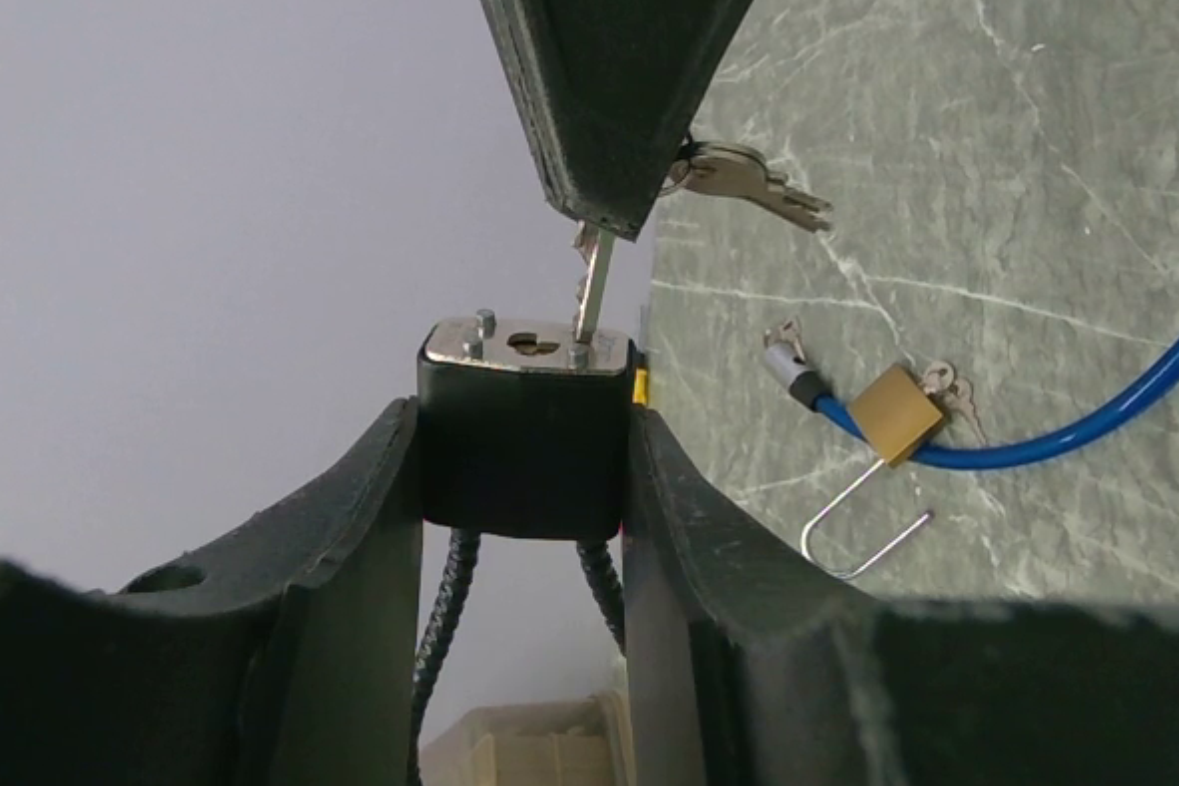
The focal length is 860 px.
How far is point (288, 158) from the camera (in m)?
0.73
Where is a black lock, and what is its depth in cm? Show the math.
Position in the image: (523, 393)
Edges: (512, 535), (530, 322)
Size in the image = sqrt((530 - 512)**2 + (535 - 322)**2) = 214 px
True size ~ 3.4 cm
Distance = focal length * true size / size in the image = 860 * 3.4 / 214 = 13.7 cm
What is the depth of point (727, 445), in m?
0.71
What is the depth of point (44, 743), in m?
0.04
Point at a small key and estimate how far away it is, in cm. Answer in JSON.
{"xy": [725, 170], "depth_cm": 13.7}
